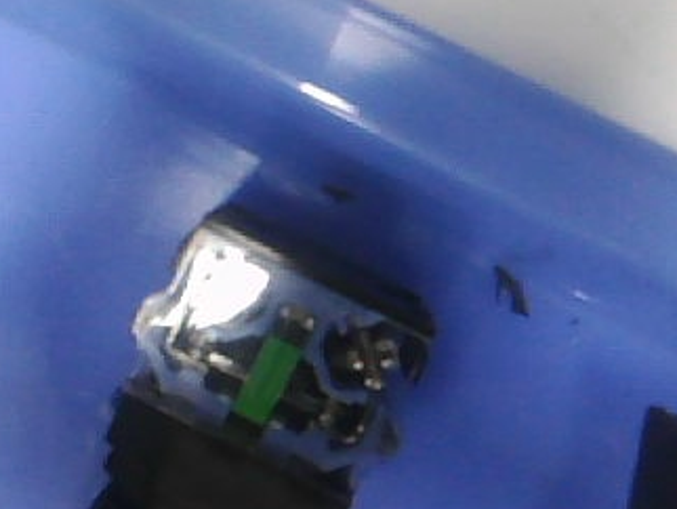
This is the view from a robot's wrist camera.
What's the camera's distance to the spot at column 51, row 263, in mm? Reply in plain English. Close to 165 mm.
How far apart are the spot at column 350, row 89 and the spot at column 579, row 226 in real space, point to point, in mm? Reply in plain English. It comes to 34 mm.
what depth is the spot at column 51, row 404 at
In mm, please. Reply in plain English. 168 mm or so.
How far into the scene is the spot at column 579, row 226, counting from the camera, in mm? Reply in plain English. Roughly 133 mm from the viewpoint.
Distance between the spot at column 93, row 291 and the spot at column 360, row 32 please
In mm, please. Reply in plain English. Approximately 65 mm.
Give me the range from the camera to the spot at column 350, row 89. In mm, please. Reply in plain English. Looks like 131 mm.
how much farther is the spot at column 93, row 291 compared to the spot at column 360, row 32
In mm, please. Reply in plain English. Estimated 36 mm.
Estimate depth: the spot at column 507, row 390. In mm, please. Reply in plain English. Its depth is about 164 mm.
